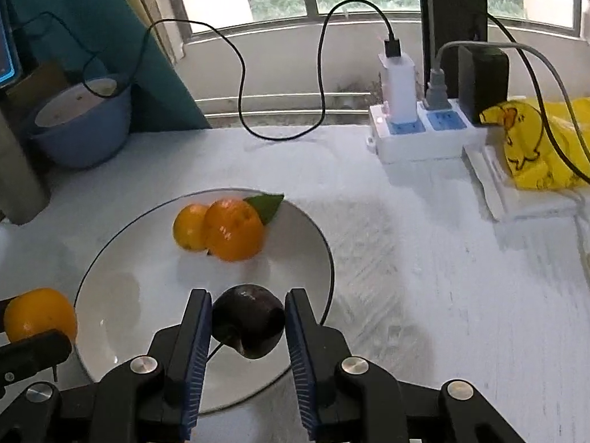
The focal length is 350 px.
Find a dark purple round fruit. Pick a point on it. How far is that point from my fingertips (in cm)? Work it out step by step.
Where the fingertips would meet: at (249, 303), depth ~ 12.9 cm
Dark purple round fruit: at (246, 311), depth ~ 11.7 cm
Forward = object depth - fingertip depth = 11.7 - 12.9 = -1.2 cm
Right of the fingertips ~ -0.1 cm
Down from the fingertips ~ 0.0 cm
Distance = sqrt(forward**2 + right**2 + down**2) = sqrt((-1.2)**2 + (-0.1)**2 + 0.0**2) = 1.2 cm
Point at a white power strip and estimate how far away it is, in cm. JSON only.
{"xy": [440, 133], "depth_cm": 27.4}
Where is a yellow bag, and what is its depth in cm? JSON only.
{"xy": [535, 166], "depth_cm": 18.5}
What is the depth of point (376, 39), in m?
1.517
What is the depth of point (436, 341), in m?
0.170
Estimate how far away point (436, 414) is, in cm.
6.2
